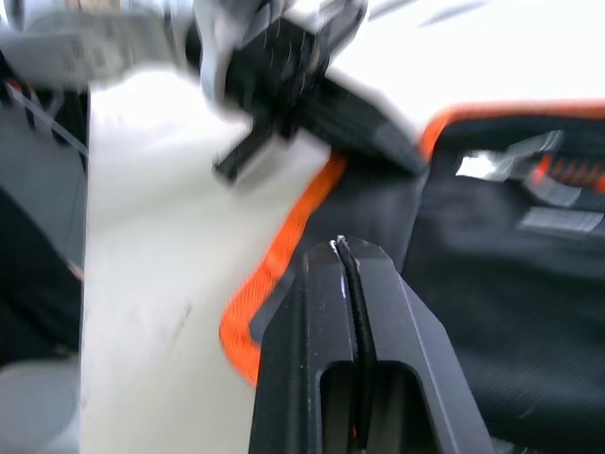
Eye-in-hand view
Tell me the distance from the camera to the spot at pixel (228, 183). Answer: About 20.1cm from the camera.
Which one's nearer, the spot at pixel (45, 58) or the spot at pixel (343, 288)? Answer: The spot at pixel (343, 288) is closer to the camera.
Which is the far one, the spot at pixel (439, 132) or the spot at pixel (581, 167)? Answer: Probably the spot at pixel (439, 132).
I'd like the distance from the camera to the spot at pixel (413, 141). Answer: Roughly 17.7cm from the viewpoint.
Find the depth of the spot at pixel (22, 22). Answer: That's 18.8cm.
